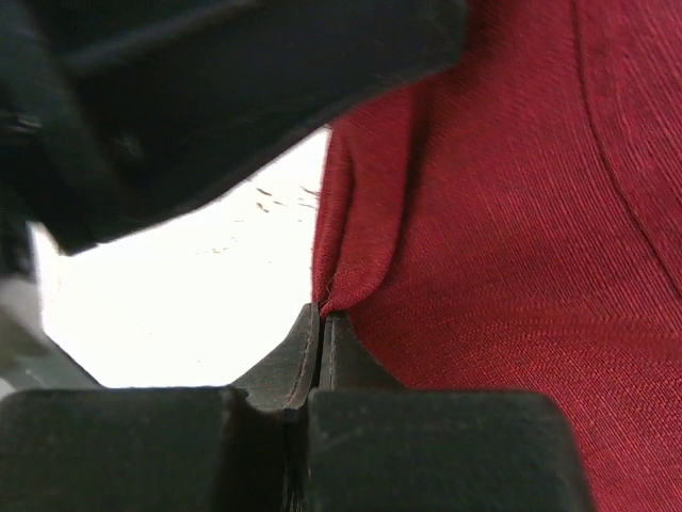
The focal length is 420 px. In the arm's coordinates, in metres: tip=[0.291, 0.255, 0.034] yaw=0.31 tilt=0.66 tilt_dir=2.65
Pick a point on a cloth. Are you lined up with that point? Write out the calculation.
Cloth: pixel (498, 251)
Going straight down, the gripper lands at: (348, 293)
Gap right in the picture ≈ 0.052 m
Gap up in the picture ≈ 0.029 m
Picture right, in the arm's axes = (cos(yaw), sin(yaw)) = (cos(0.31), sin(0.31)) = (0.952, 0.305)
Picture up, in the arm's axes = (-sin(yaw), cos(yaw)) = (-0.305, 0.952)
Move = gap right × picture right + gap up × picture up = 0.052 × (0.952, 0.305) + 0.029 × (-0.305, 0.952) = (0.041, 0.043) m
Goal = tip + move = (0.291, 0.255) + (0.041, 0.043) = (0.332, 0.298) m
Length of the move = √(0.041² + 0.043²) = 0.059 m
Lined up (within 0.02 m)? 0.059 ≥ 0.02, so no
